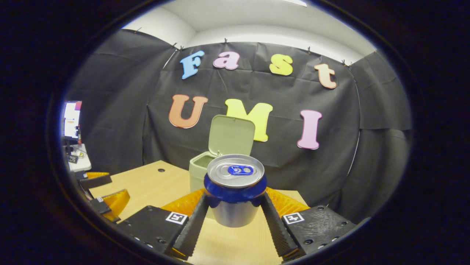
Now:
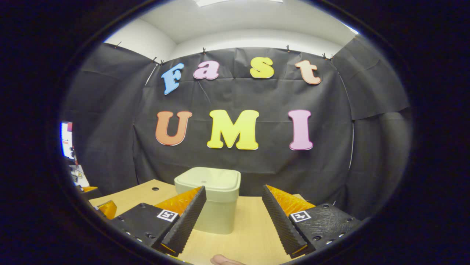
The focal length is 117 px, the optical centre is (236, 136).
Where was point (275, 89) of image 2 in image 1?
[291, 87]
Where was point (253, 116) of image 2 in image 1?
[267, 110]
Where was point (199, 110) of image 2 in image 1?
[215, 97]
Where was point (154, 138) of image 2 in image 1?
[166, 120]
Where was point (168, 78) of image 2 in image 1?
[187, 63]
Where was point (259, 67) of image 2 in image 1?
[278, 64]
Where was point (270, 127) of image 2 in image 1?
[281, 122]
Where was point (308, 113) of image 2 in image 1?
[319, 115]
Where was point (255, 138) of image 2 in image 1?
[265, 131]
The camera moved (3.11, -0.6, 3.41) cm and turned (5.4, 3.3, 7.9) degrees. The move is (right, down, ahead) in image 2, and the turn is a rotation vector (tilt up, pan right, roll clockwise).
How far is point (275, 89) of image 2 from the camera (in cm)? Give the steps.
In image 1: (291, 87)
Lens distortion: too large to triangulate
Depth by eye ~ 77.5 cm
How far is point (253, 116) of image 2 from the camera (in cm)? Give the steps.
In image 1: (267, 110)
Lens distortion: too large to triangulate
Depth by eye ~ 80.0 cm
